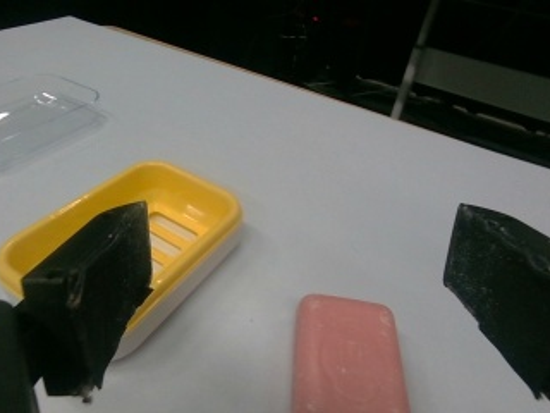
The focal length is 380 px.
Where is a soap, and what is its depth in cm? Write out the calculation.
Pixel: (349, 355)
Edges: (294, 353), (399, 353)
Apparent size = 399 − 294 = 105 px
Physical size ≈ 5.3 cm
Depth = focal length × physical size ÷ apparent size = 380 × 5.3 ÷ 105 = 19.2 cm
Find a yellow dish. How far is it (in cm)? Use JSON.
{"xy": [205, 203], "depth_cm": 26.7}
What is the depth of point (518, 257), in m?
0.070
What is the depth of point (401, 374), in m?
0.180
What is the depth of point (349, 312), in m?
0.201
